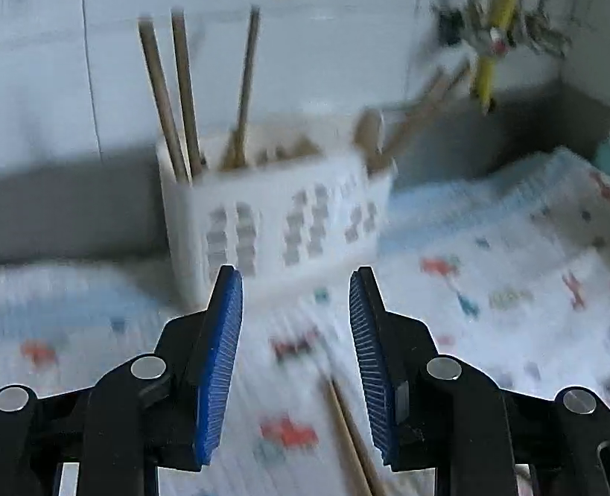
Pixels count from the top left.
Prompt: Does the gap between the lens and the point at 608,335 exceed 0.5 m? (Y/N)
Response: N.

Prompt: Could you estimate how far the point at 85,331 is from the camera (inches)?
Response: 13.8 in.

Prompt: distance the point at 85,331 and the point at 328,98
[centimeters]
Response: 31.9 cm.

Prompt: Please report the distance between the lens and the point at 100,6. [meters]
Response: 0.293 m.

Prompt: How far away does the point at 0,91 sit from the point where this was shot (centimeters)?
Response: 29.3 cm.

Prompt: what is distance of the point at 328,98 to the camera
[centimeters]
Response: 44.4 cm.

